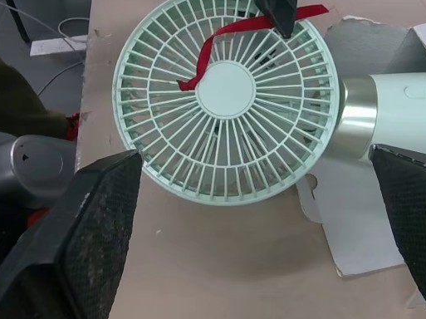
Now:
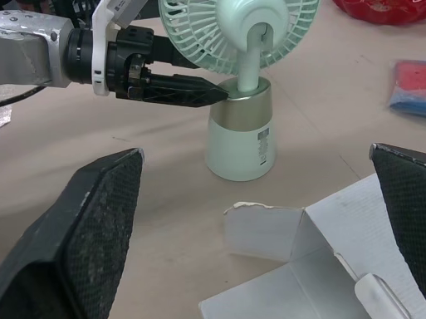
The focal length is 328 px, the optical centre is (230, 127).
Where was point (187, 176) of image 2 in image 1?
hidden
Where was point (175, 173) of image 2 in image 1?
hidden
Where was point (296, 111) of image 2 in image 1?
out of view
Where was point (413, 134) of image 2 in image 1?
out of view
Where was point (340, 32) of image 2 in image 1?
out of view
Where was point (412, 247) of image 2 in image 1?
on the gripper
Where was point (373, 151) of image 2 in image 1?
on the gripper
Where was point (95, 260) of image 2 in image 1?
on the gripper
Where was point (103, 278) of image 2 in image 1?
on the gripper
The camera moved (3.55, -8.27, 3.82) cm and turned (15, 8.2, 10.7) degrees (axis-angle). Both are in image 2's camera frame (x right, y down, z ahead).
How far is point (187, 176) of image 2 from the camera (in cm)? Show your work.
Match in image 1: hidden, so can't triangulate
Depth ≈ 34.8 cm
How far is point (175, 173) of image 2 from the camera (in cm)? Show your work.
Match in image 1: hidden, so can't triangulate
Depth ≈ 35.1 cm
